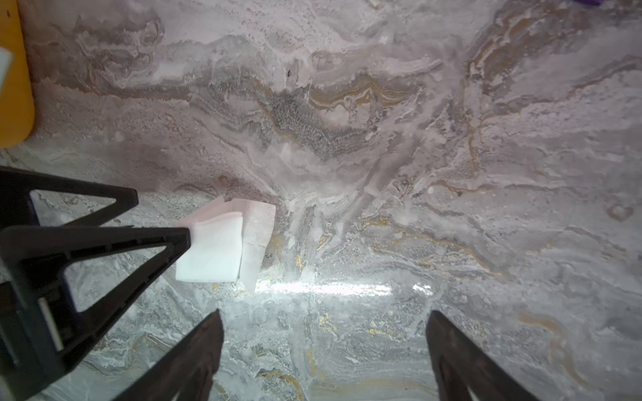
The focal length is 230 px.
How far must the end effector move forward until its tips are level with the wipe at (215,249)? 7.9 centimetres
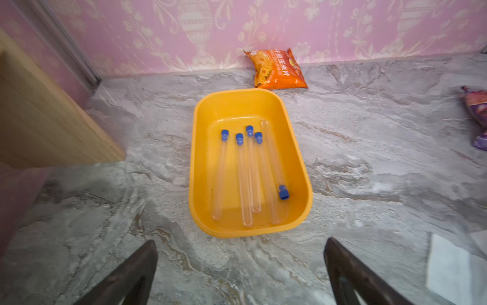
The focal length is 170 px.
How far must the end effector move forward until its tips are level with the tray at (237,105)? 29.8 centimetres
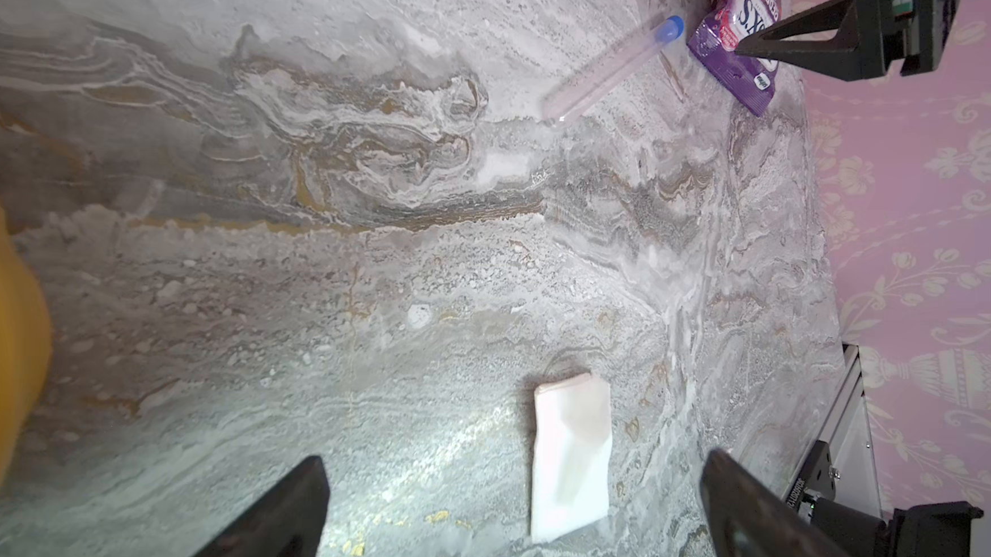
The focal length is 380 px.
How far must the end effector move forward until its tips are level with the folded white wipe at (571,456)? 7.7 centimetres
